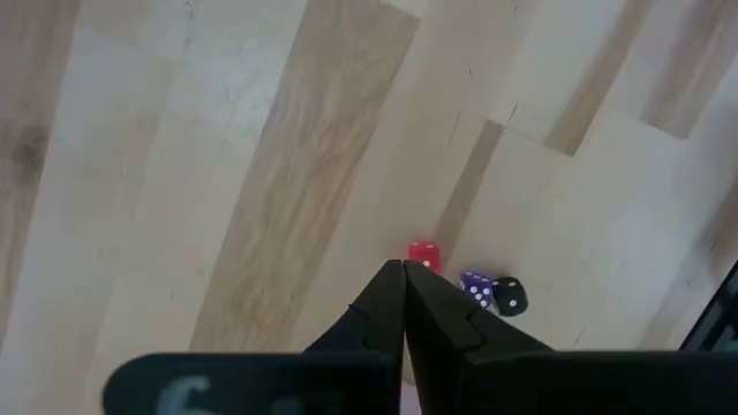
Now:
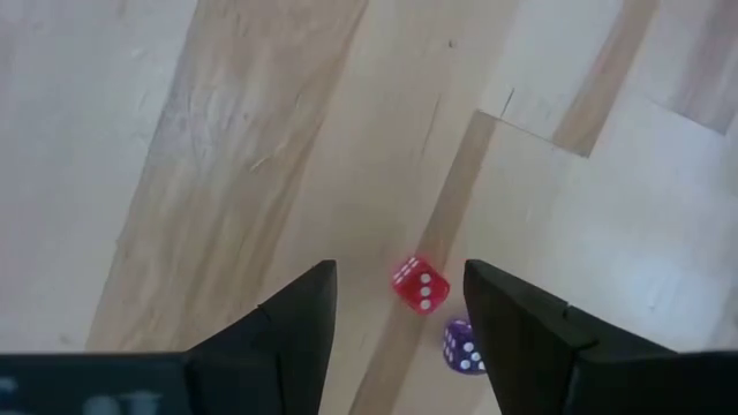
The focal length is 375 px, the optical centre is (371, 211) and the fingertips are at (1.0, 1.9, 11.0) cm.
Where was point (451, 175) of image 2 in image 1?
[465, 171]
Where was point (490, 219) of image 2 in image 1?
[493, 206]
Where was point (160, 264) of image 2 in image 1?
[261, 224]
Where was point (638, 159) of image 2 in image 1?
[613, 158]
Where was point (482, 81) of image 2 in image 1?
[493, 98]
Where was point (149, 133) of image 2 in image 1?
[257, 135]
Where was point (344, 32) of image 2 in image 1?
[393, 63]
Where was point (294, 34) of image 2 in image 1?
[358, 65]
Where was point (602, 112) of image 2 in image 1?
[587, 120]
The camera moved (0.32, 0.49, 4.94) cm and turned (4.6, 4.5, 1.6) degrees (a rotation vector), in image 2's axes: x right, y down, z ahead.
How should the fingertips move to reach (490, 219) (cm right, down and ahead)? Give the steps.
Same point in image 1: (493, 206)
Lens distortion: small
With the camera's turn undone = (493, 206) rotated by (-4.6, -4.5, -1.6) degrees = (462, 233)
Disparity in x = 462 - 490 = -28 px
Pixels from centre = 462 - 371 = 91 px
Depth = (focal length · move right - pixels from centre · move ahead) / disparity = (375 · 0.32 - 91 · 4.94) / (-28) = (120 - 449.54) / (-28) = -329.54 / (-28) = 11.8 cm
Right of the camera = (x - centre x) · depth / focal length = (490 - 371) · 11.8 / 375 = 3.7 cm
Down from the camera = (y - centre y) · depth / focal length = (219 - 211) · 11.8 / 375 = 0.3 cm
From the fingertips = (right, down, depth) - fingertips = (3.7, 0.3, 11.8) - (1.0, 1.9, 11.0) = (2.7, -1.6, 0.8) cm
Is that point where the fingertips would close? maybe
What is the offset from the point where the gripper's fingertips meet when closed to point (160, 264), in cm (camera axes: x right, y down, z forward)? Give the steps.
Same point in image 1: (261, 224)
Lens distortion: small
With the camera's turn undone = (261, 224) rotated by (-4.6, -4.5, -1.6) degrees = (228, 259)
Disparity in x = 228 - 160 = 68 px
Pixels from centre = 228 - 371 = -143 px
Depth = (focal length · move right - pixels from centre · move ahead) / disparity = (375 · 0.32 - (-143) · 4.94) / 68 = (120 - (-706.42)) / 68 = 826.42 / 68 = 12.2 cm
Right of the camera = (x - centre x) · depth / focal length = (160 - 371) · 12.2 / 375 = -6.9 cm
Down from the camera = (y - centre y) · depth / focal length = (264 - 211) · 12.2 / 375 = 1.7 cm
From the fingertips = (right, down, depth) - fingertips = (-6.9, 1.7, 12.2) - (1.0, 1.9, 11.0) = (-7.9, -0.2, 1.2) cm
Is that point where the fingertips would close? no
